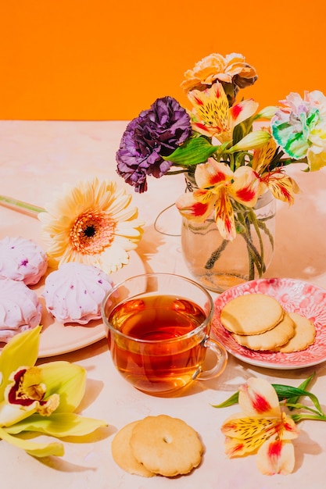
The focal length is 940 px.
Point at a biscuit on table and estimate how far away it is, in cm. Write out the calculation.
Pixel: (166, 445)
Endpoints: (132, 432), (201, 458)
Span in the image = √((201 − 132)² + (458 − 432)²) = 74 px
Physical span ≈ 5.7 cm
Depth = focal length × physical span / span in the image = 940 × 5.7 / 74 = 72.4 cm
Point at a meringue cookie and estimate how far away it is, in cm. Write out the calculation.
Pixel: (76, 292)
Endpoints: (46, 305), (109, 277)
Span in the image = √((109 − 46)² + (305 − 277)²) = 69 px
Physical span ≈ 6.2 cm
Depth = focal length × physical span / span in the image = 940 × 6.2 / 69 = 84.5 cm
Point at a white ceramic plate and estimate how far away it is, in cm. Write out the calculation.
Pixel: (77, 332)
Endpoints: (39, 356), (141, 262)
Span in the image = √((141 − 39)² + (356 − 262)²) = 139 px
Physical span ≈ 12.5 cm
Depth = focal length × physical span / span in the image = 940 × 12.5 / 139 = 84.5 cm
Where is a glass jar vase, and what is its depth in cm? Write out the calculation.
Pixel: (234, 253)
Endpoints: (189, 271), (274, 219)
Span in the image = √((274 − 189)² + (271 − 219)²) = 100 px
Physical span ≈ 9.4 cm
Depth = focal length × physical span / span in the image = 940 × 9.4 / 100 = 88.4 cm
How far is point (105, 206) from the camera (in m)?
0.94
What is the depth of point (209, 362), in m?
0.82
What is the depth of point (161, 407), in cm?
78.3
